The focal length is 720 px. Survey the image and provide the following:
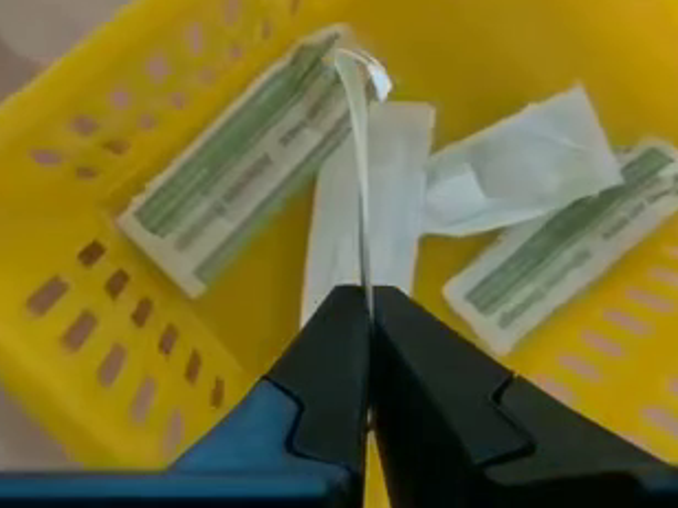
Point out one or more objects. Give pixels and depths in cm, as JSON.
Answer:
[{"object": "thin pale packet", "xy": [346, 172], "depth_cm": 14.3}]

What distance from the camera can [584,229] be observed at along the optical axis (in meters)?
0.16

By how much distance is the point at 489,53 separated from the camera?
15.2cm

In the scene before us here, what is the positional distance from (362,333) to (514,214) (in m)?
0.07

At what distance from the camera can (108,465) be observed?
0.313 ft

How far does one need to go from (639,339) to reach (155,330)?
96 mm

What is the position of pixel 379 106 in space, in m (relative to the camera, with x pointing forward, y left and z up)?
(0.145, -0.008, 0.030)

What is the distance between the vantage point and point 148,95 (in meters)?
0.11

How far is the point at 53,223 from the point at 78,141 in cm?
2.1

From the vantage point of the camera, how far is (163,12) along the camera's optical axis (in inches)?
3.44

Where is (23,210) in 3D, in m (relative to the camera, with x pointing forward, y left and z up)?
(0.107, 0.048, 0.007)

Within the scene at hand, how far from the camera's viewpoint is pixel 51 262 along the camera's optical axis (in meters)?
0.11

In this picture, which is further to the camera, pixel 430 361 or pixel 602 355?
pixel 602 355

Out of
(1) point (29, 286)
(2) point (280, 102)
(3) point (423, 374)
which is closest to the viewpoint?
(3) point (423, 374)

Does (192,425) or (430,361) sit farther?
(192,425)

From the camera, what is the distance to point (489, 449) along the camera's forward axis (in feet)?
0.21

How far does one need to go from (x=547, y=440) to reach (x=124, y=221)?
98 mm

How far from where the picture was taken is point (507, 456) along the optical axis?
0.06 m
